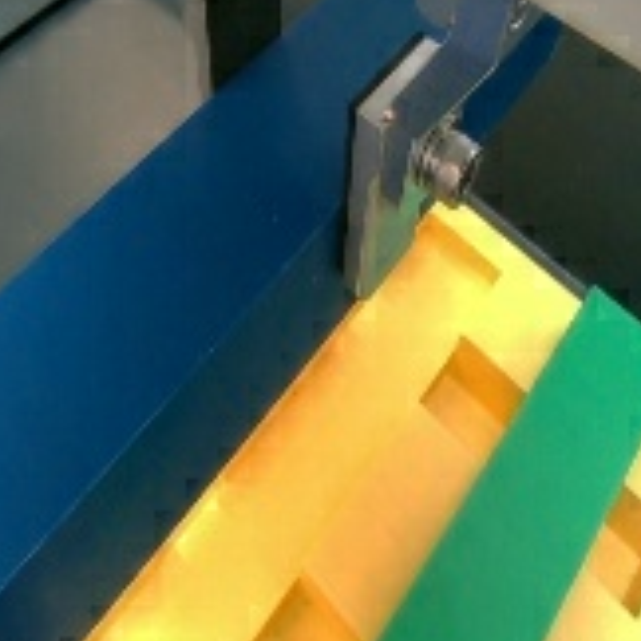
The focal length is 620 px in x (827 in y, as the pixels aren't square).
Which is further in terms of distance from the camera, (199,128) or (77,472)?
(199,128)

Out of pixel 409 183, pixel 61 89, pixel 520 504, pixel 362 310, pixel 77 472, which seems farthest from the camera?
pixel 61 89

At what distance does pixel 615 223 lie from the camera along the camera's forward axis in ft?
1.051

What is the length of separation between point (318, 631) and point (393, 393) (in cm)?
7.8

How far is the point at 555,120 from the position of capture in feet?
1.041

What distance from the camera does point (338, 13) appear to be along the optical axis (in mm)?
151

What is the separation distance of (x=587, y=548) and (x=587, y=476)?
1.9 cm

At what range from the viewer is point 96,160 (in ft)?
1.191

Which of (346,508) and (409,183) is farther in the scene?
(346,508)

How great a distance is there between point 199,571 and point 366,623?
6.2cm

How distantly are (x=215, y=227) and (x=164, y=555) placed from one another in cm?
14.0

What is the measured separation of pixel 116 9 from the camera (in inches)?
16.62

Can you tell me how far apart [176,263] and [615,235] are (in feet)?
0.901

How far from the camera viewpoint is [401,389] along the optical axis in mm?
263

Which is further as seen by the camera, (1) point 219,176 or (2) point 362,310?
(2) point 362,310

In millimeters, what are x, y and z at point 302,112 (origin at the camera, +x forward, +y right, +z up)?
(133, -4, 34)

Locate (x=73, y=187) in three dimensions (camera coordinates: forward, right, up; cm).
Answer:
(35.3, -14.6, 5.9)

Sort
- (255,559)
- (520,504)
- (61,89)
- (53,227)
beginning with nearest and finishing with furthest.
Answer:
1. (520,504)
2. (255,559)
3. (53,227)
4. (61,89)

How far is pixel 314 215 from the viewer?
0.393 feet

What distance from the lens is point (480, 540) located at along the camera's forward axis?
20.2 cm

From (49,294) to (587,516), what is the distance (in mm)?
177

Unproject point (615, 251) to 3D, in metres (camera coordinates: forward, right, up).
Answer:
(0.328, 0.150, 0.027)

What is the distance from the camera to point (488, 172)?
0.360 m
